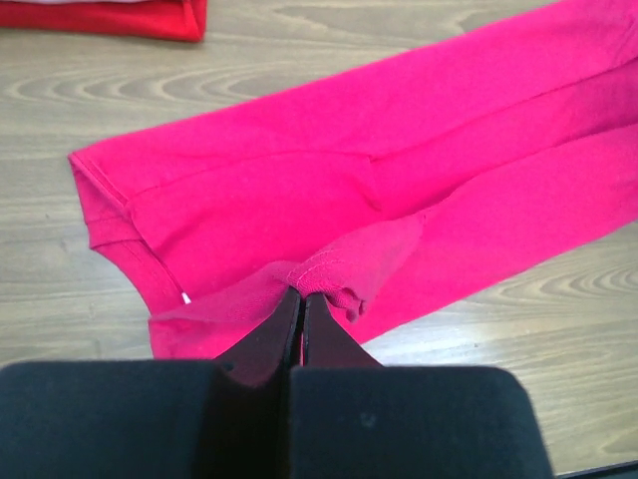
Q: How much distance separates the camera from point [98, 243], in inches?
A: 12.4
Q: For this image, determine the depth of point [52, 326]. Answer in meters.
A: 0.310
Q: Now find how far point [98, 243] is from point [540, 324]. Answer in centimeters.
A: 42.0
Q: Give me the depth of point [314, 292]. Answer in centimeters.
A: 13.5
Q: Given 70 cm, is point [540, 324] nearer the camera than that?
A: yes
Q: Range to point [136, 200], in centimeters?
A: 31.6
